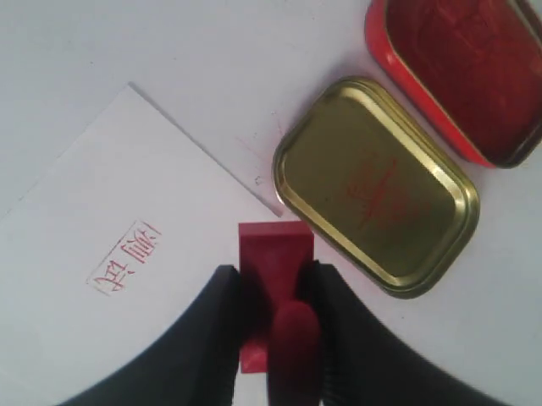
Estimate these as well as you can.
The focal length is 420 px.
Query: Who is nearer to the camera, the red ink-pad tin located at (x=463, y=57) or the white paper?
Result: The white paper
Query: How wide does the red stamp located at (x=129, y=255) measure? Write numbers in words.
Result: Two centimetres
Query: how long the red stamp located at (x=129, y=255) in real life
Write numbers in words.
Result: Four centimetres
Query: How far does the camera sit from the red stamp located at (x=129, y=255)? Write numbers in words.
Result: Twenty-two centimetres
